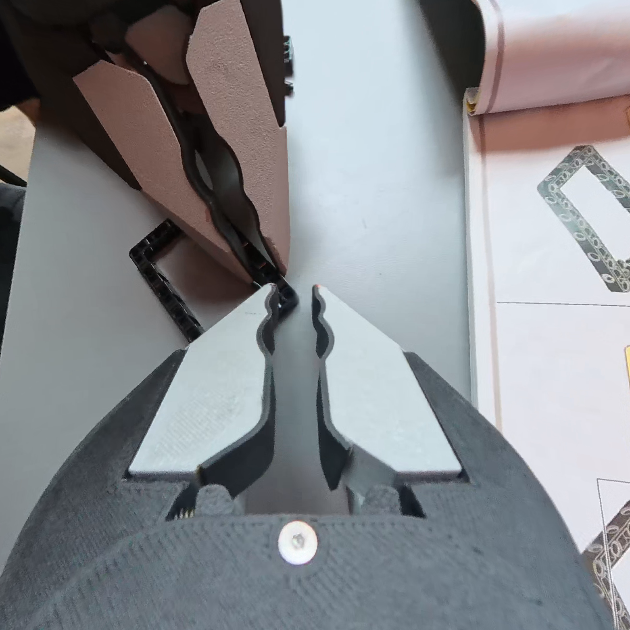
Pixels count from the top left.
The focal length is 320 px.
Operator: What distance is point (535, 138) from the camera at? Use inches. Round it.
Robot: About 6 inches
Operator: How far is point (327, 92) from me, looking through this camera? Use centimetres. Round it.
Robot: About 20 centimetres
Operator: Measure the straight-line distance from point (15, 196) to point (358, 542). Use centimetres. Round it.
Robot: About 54 centimetres
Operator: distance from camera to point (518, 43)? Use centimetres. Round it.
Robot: About 13 centimetres
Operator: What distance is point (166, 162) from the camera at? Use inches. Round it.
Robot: About 5 inches
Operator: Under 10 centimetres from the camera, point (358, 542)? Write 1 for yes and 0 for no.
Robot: 1
